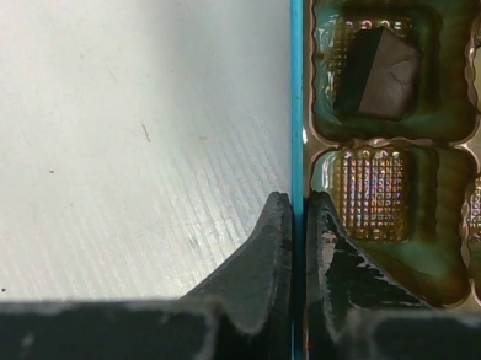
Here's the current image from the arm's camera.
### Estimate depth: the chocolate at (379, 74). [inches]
About 6.8 in.

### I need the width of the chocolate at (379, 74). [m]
About 0.024 m.

